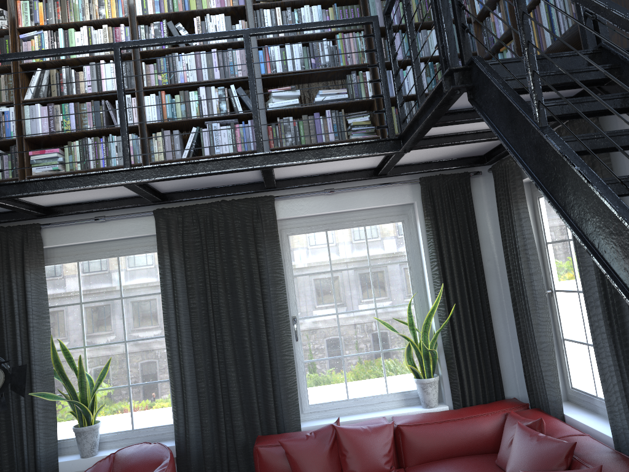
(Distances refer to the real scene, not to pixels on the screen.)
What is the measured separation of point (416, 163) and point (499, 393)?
1867mm

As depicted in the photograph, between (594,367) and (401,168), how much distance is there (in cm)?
195

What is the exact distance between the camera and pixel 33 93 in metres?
4.12

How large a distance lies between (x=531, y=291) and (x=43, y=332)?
11.6 feet

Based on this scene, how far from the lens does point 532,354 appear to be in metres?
3.84

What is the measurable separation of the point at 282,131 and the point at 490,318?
7.06 ft

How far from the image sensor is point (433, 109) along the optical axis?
261 cm

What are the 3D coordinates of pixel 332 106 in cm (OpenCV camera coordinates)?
(14, -83, 422)

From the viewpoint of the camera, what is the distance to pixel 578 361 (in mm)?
3714

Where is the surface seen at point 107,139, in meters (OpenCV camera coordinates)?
(-1.58, -0.57, 4.15)

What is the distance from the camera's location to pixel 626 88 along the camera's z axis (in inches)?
52.7

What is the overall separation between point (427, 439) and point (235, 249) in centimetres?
194

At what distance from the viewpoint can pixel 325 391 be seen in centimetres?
432

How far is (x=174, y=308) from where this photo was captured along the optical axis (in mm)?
4123

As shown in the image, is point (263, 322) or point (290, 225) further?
point (290, 225)

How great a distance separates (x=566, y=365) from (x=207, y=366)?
102 inches

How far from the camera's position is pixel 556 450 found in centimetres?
291

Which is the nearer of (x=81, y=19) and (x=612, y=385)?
(x=612, y=385)

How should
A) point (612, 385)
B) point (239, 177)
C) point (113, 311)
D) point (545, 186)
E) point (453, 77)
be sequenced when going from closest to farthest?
point (545, 186), point (453, 77), point (612, 385), point (239, 177), point (113, 311)

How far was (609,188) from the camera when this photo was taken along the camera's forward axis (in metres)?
1.49

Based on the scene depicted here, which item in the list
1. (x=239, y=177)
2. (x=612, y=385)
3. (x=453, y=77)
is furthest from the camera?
(x=239, y=177)

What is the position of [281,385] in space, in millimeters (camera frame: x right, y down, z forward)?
(-244, 1270, 4048)

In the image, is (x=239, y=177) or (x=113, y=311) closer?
(x=239, y=177)
